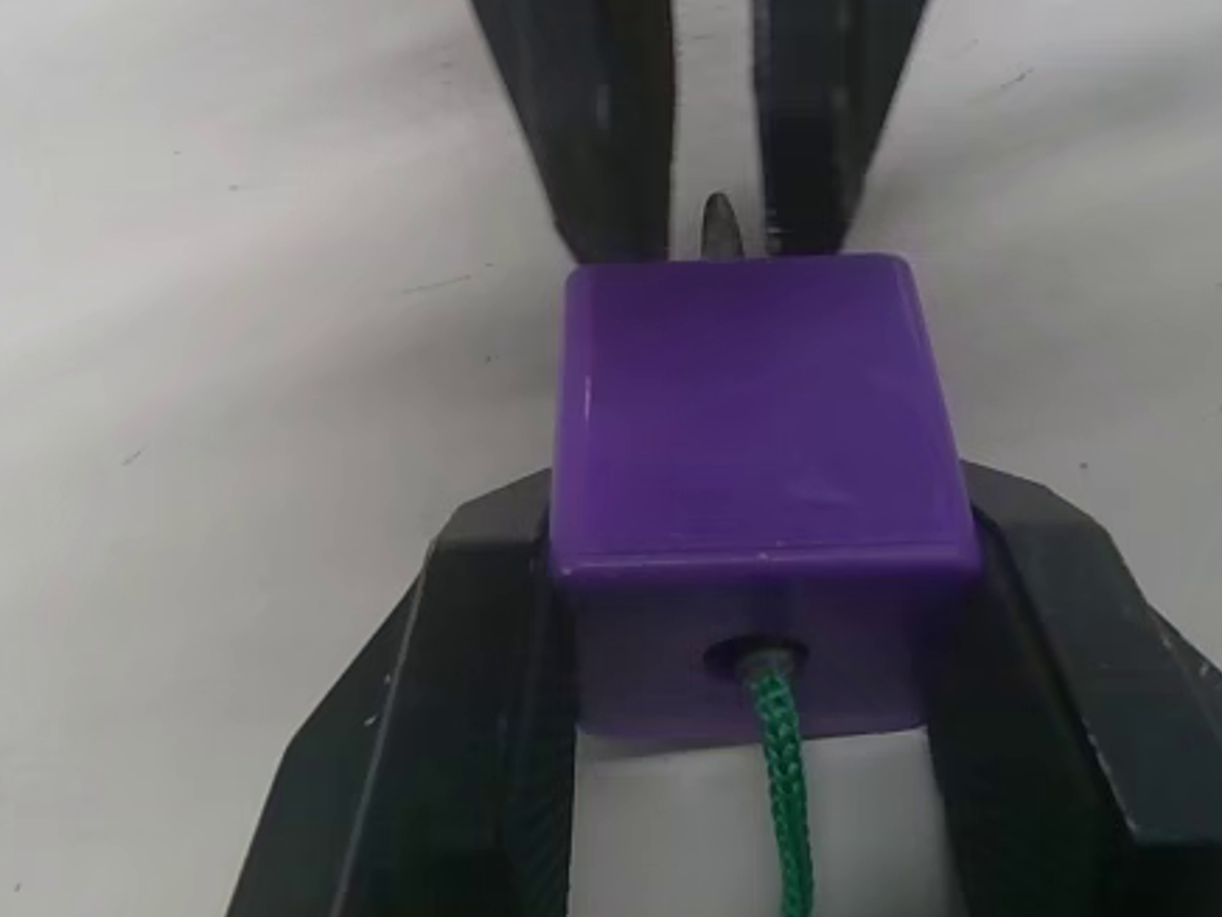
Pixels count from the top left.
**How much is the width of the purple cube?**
0.028 m

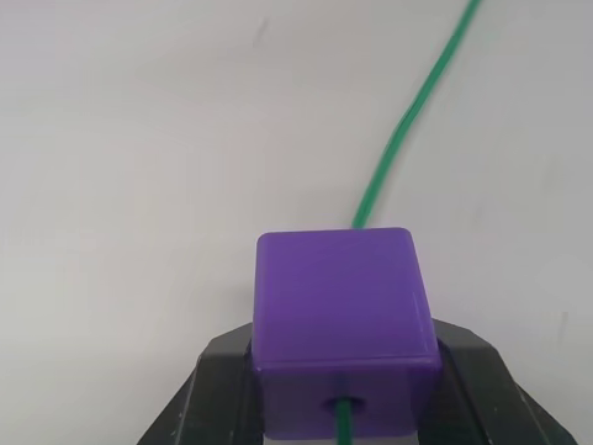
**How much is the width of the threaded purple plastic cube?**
0.028 m

